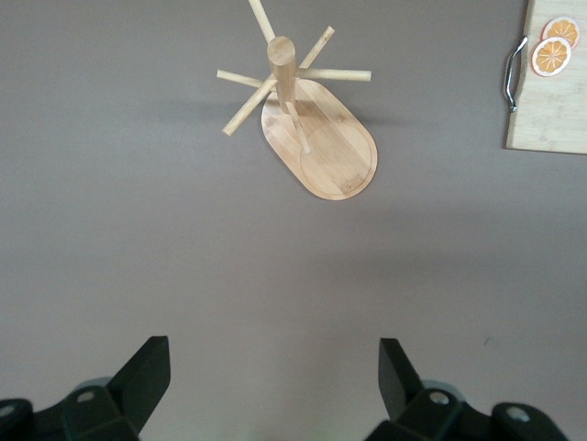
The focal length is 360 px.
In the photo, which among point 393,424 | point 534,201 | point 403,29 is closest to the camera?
point 393,424

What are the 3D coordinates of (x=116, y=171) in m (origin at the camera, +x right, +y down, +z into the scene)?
(-0.308, -0.091, 0.606)

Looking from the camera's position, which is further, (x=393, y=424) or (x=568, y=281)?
(x=568, y=281)

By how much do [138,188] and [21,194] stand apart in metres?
0.20

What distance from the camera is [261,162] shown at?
606 millimetres

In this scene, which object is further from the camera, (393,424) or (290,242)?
(290,242)

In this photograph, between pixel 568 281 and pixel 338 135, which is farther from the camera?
pixel 568 281

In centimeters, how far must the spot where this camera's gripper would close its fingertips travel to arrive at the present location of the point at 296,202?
46.4

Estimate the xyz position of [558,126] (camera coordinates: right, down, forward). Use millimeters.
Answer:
(433, -162, 582)

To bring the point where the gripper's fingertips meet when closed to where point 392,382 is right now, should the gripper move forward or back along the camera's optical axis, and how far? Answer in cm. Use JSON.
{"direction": "back", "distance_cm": 3.5}

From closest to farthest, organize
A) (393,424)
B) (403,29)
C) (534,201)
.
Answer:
(393,424) < (403,29) < (534,201)

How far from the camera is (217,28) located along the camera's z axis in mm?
572

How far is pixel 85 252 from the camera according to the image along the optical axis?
62.8cm

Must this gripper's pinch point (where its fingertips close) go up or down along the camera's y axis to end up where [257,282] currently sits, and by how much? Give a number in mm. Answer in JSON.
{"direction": "down", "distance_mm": 42}

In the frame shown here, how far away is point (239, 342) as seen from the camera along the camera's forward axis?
0.66 meters

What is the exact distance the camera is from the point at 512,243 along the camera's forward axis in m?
0.63

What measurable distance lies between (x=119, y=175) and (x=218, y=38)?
0.28 m

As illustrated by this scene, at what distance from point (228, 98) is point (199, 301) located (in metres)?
0.36

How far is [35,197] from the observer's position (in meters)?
0.61

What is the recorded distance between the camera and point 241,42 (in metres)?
0.57

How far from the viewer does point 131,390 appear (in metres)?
0.12

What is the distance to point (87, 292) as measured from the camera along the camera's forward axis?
64.0 centimetres

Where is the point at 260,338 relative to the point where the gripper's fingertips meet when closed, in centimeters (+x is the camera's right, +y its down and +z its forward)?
(-5.7, 14.8, 49.2)

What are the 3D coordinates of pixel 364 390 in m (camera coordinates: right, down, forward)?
(0.130, 0.317, 0.674)

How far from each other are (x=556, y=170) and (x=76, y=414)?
73.8 centimetres

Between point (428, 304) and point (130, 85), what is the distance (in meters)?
0.64

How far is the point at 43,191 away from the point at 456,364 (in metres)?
0.81
